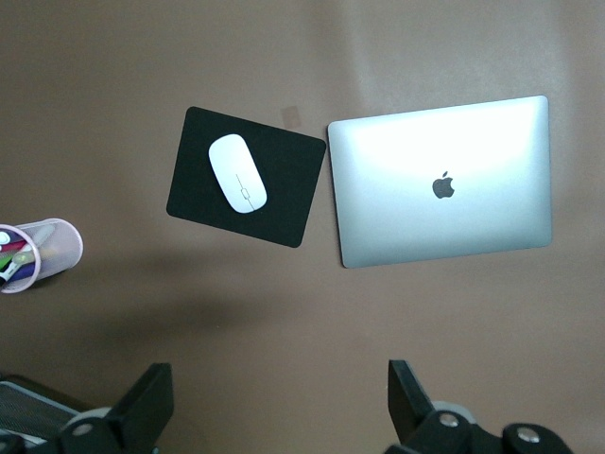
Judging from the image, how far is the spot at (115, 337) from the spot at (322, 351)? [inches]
Approximately 12.9 inches.
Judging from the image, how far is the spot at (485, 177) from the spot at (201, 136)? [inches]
Approximately 16.0 inches.
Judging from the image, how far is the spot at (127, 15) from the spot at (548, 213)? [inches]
Approximately 25.7 inches.
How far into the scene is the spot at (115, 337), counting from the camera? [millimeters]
Approximately 576 millimeters.
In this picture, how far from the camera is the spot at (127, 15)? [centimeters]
Approximately 50.3 centimeters.
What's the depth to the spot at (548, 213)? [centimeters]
Approximately 51.5 centimeters.
